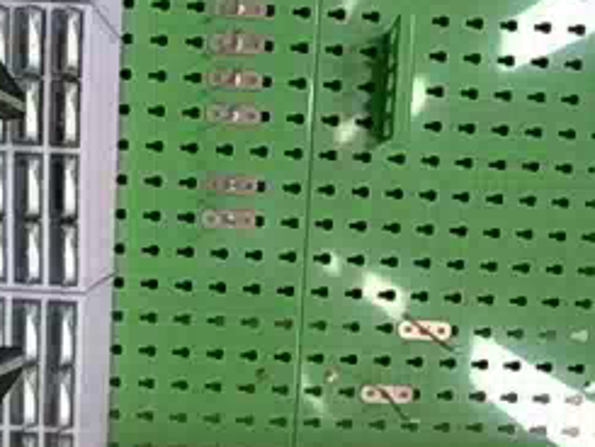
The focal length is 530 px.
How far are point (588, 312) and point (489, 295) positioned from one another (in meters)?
0.154

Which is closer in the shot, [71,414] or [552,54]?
[71,414]

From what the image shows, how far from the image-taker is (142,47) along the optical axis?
73.1 cm

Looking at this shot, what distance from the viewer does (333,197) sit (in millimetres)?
773

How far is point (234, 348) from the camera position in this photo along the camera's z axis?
76.7cm

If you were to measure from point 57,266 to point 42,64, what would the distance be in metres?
0.230

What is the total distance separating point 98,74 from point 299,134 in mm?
288

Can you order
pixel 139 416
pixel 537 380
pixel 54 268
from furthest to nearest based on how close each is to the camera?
pixel 537 380 > pixel 139 416 > pixel 54 268

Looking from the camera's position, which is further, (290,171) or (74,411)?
(290,171)

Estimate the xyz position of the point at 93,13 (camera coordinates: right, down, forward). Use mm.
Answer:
(-236, -243, 587)

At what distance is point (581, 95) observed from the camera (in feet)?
2.639

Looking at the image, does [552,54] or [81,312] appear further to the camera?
[552,54]

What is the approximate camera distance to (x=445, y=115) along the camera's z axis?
2.572 ft

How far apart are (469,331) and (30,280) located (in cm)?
61.6

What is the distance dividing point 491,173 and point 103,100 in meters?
0.555

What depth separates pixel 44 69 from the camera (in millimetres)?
566

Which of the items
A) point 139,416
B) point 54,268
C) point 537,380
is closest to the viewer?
point 54,268

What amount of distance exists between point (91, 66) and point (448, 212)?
0.527m

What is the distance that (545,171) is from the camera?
805 millimetres

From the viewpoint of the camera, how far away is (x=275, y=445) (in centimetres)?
77.8

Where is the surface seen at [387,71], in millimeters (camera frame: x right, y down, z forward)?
(122, -210, 743)

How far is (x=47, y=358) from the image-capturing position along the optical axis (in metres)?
0.585

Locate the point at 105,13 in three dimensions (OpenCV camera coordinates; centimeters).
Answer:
(-24.1, -26.4, 64.0)
